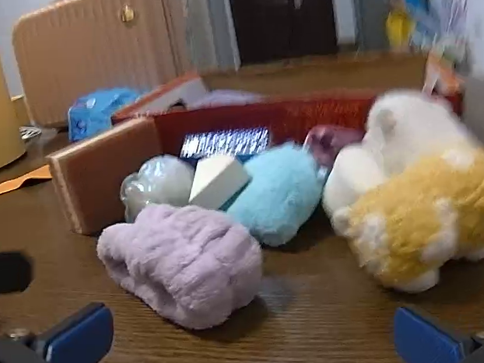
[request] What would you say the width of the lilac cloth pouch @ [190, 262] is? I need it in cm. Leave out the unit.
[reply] 8
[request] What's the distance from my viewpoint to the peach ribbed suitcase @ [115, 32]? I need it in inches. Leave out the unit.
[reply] 25
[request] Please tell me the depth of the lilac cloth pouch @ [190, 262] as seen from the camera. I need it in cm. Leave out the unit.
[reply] 21
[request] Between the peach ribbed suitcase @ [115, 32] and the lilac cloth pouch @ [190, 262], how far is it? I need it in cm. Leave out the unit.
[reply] 56
